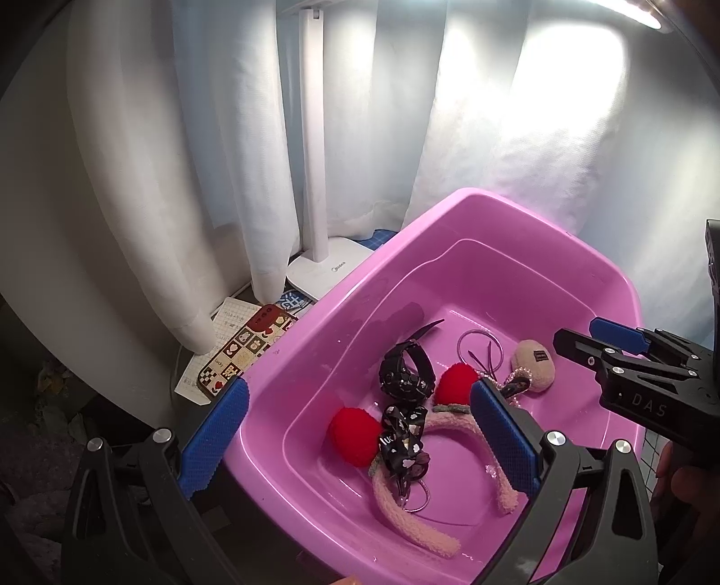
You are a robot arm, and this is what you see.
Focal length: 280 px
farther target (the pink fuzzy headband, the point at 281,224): the point at 281,224
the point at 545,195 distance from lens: 23.9cm
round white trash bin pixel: not in frame
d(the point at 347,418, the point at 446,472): 13.4cm
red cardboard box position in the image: no red cardboard box visible
